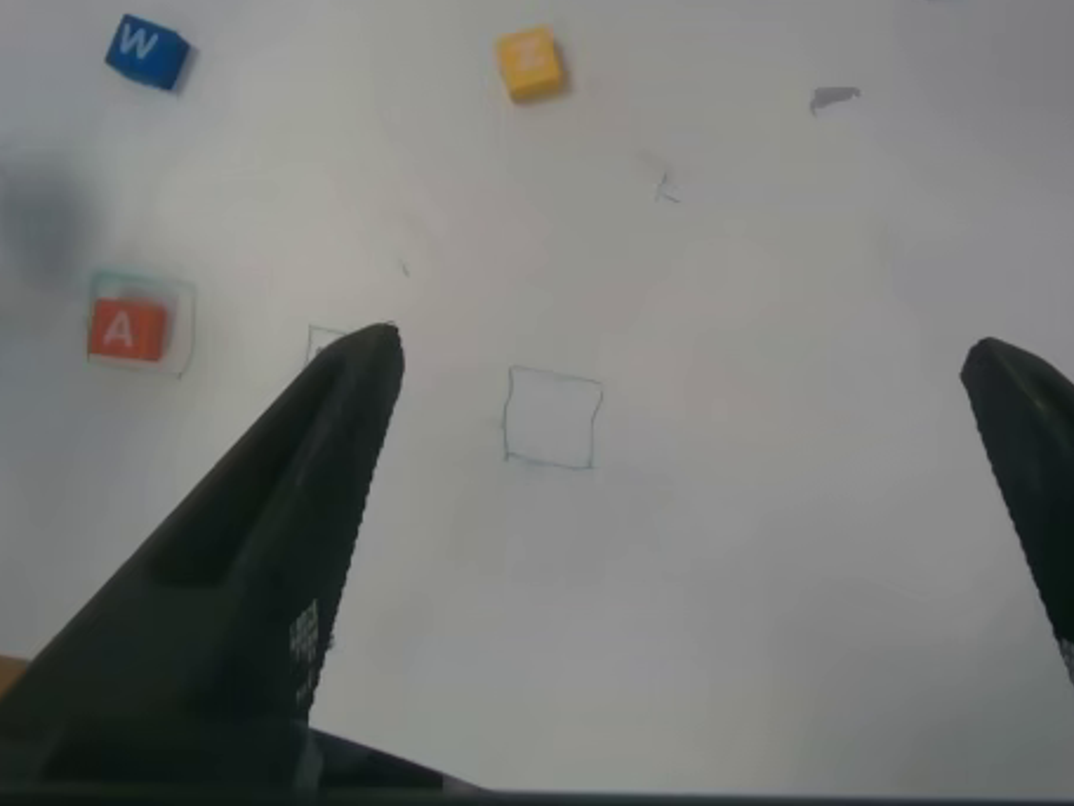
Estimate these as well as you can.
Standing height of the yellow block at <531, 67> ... 1.6 centimetres
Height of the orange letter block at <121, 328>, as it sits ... 1.6 centimetres
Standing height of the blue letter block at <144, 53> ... 1.7 centimetres
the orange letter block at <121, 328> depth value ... 39.6 centimetres
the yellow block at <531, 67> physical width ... 3.0 centimetres
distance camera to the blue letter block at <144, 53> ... 40.5 centimetres
